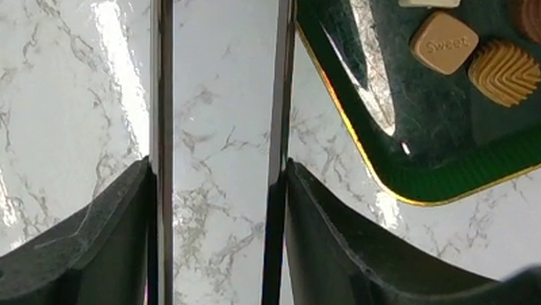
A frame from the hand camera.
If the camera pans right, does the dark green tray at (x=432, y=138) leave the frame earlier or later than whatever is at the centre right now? Later
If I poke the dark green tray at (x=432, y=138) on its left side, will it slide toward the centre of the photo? No
